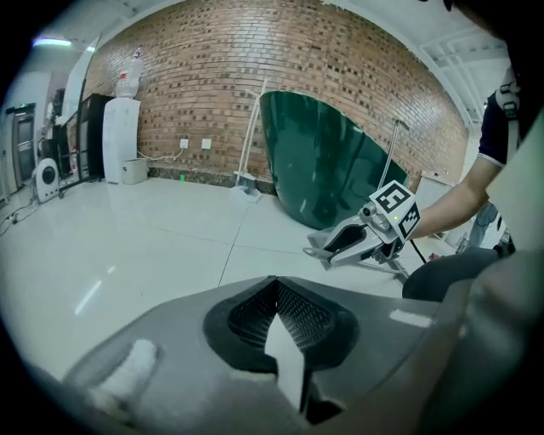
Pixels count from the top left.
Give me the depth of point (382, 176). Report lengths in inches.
17.8
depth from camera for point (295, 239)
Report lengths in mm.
653
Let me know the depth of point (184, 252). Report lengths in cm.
42.3
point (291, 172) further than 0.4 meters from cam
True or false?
true
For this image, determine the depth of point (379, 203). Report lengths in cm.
19.5
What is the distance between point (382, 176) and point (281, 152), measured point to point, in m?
0.480
